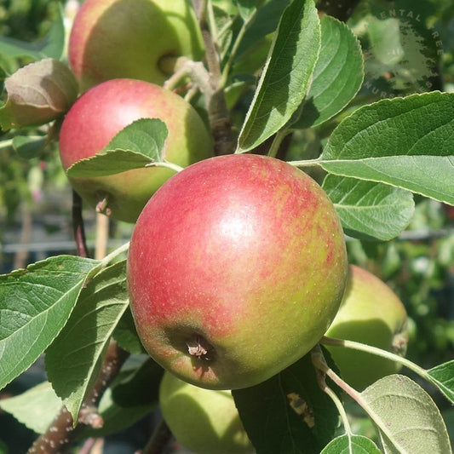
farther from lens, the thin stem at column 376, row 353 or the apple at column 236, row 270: The thin stem
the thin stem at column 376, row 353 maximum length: 4 cm
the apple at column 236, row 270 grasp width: 7 cm
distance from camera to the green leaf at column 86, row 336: 33 cm
